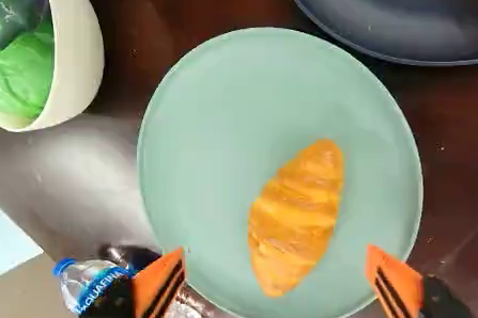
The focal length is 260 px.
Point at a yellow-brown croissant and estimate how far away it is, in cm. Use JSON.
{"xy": [292, 216], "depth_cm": 18.3}
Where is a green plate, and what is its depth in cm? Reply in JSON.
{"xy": [251, 96], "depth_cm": 20.6}
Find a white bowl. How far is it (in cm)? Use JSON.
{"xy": [78, 41], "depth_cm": 20.5}
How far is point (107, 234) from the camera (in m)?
0.324
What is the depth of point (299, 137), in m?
0.203
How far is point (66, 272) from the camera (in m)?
0.301
